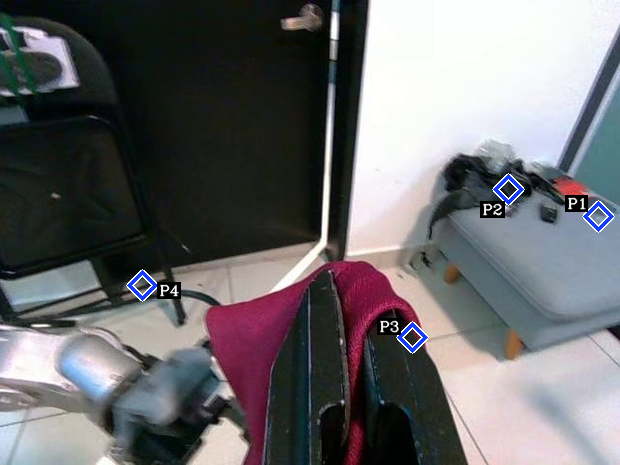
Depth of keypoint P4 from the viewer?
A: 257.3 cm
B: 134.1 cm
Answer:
B
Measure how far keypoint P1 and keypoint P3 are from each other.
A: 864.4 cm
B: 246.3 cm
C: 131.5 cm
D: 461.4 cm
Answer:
C
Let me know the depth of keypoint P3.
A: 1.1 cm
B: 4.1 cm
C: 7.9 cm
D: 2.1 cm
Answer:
C
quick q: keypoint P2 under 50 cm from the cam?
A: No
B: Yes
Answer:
A
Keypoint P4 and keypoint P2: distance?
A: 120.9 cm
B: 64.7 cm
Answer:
A
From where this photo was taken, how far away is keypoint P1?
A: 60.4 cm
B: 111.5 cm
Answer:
B
